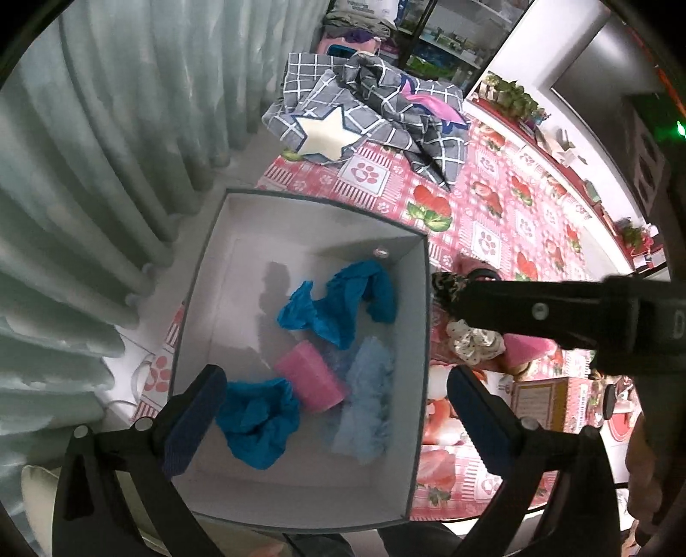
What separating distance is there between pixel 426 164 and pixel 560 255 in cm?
43.6

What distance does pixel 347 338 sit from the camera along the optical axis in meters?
0.272

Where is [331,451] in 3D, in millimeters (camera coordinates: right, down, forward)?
(-6, 178, 256)

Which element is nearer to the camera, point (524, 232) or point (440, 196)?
point (440, 196)

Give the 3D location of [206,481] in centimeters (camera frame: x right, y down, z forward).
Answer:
(-13.3, 19.4, 19.4)

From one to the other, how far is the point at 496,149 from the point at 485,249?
37.2 centimetres

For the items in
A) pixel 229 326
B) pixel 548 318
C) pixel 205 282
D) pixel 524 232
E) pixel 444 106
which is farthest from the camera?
pixel 524 232

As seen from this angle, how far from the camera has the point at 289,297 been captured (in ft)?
0.986

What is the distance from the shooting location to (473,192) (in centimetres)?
45.3

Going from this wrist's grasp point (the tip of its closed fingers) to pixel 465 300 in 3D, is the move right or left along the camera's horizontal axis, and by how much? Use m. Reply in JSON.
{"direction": "right", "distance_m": 0.054}

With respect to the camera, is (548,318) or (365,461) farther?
(365,461)

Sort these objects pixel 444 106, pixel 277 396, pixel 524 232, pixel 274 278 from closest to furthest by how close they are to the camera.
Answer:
1. pixel 277 396
2. pixel 274 278
3. pixel 444 106
4. pixel 524 232

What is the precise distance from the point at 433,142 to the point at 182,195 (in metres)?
0.779

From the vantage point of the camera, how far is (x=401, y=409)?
0.769 ft

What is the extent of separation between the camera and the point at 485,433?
72 millimetres

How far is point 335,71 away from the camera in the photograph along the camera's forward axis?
394mm

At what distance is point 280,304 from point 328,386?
0.358 feet

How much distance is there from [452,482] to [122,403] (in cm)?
97.4

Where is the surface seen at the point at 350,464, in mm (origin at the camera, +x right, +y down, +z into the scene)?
(16, 197, 255)

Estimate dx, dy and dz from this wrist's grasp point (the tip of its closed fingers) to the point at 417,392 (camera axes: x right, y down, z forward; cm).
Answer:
(7.3, 5.5, 8.6)

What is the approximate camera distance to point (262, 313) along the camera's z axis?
288 mm

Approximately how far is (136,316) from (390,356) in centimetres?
86.9

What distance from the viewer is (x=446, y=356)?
1.083 feet

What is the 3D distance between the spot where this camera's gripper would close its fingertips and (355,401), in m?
0.145

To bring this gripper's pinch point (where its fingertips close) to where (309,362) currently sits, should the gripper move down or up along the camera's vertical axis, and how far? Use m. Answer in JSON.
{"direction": "down", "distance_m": 0.032}

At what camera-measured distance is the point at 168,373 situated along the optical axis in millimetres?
243

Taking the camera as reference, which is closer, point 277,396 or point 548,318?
point 548,318
